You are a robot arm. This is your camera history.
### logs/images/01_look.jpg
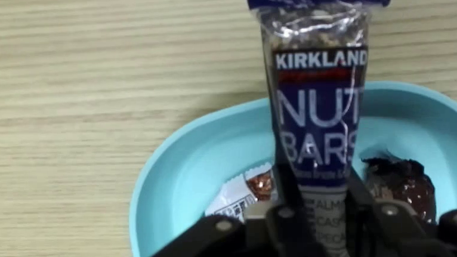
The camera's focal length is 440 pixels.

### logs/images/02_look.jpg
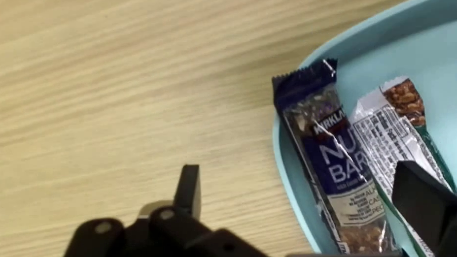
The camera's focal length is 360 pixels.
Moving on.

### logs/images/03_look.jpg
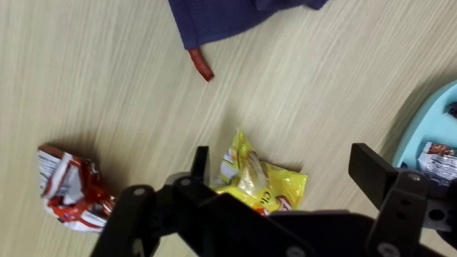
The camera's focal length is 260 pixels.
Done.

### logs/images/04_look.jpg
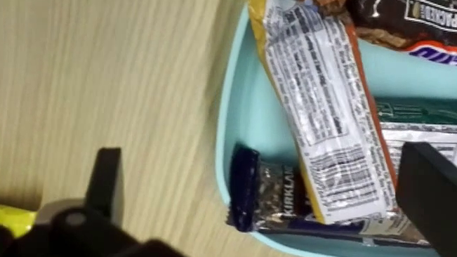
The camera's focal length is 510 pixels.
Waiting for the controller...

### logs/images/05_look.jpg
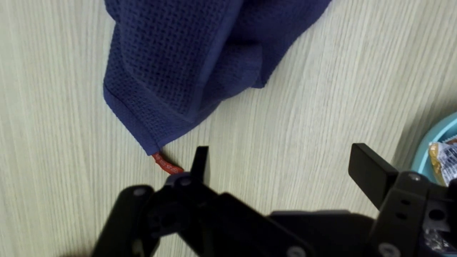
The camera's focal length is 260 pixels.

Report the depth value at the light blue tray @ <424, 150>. Approx. 26.1 cm
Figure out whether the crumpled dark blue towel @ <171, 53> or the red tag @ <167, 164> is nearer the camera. The crumpled dark blue towel
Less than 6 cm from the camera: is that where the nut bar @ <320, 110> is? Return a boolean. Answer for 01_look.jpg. False
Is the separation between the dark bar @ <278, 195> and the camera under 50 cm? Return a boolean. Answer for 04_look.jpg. True
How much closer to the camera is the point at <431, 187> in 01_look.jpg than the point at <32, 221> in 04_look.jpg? 7.3 cm
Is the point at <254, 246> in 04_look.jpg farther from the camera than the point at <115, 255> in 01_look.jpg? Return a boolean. True
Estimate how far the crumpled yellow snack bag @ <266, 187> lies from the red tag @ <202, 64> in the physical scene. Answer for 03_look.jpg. Approx. 15.8 cm
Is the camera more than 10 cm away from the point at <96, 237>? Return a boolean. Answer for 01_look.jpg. True
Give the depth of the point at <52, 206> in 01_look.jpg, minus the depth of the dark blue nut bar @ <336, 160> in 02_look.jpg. 4.4 cm
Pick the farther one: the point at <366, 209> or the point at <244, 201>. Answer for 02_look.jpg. The point at <244, 201>
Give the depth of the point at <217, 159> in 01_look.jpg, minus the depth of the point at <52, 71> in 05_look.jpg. -4.7 cm
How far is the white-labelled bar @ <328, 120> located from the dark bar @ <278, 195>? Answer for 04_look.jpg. Approx. 5.4 cm
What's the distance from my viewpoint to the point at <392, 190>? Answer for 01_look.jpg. Approx. 21.5 cm
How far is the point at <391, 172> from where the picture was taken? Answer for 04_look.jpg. Approx. 25.8 cm
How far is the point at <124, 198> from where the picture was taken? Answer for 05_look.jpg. Approx. 10.4 cm
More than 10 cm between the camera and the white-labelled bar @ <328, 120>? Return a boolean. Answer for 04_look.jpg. True
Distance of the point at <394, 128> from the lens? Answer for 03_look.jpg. Approx. 33.3 cm
